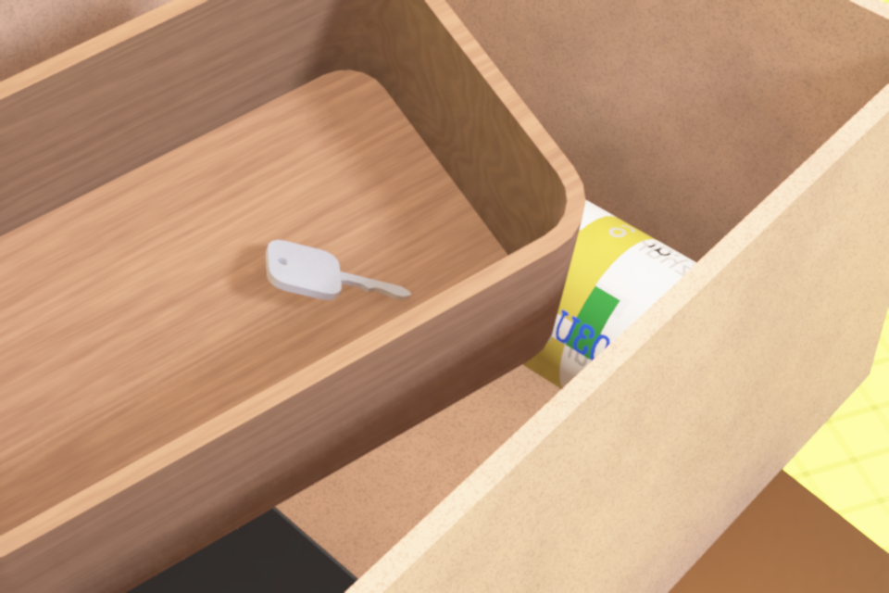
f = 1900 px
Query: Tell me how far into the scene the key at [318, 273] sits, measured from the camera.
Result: 63.9 cm.
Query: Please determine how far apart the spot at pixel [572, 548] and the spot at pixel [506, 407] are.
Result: 16.7 cm.
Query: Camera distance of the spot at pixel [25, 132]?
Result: 61.1 cm.
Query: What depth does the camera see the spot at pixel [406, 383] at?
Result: 59.5 cm.
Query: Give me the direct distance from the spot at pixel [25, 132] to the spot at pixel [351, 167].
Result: 12.0 cm.
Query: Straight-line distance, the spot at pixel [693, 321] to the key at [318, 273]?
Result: 13.9 cm.
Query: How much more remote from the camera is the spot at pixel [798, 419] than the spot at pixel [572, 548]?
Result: 13.1 cm.
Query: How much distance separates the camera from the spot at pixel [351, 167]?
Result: 67.4 cm.
